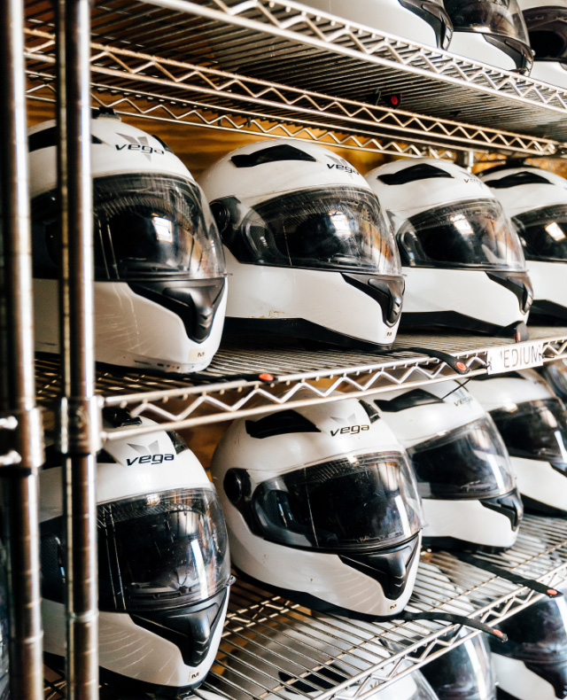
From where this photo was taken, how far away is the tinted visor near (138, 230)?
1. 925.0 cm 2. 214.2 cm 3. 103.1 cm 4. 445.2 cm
3

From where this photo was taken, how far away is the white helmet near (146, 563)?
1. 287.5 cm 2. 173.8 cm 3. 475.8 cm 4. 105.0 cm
4

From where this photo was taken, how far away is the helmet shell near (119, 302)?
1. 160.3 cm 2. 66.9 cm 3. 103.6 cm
3

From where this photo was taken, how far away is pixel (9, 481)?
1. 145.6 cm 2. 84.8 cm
2

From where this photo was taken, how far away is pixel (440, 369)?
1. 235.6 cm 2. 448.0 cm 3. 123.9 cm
3

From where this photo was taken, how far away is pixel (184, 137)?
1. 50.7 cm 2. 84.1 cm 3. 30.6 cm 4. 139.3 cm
4

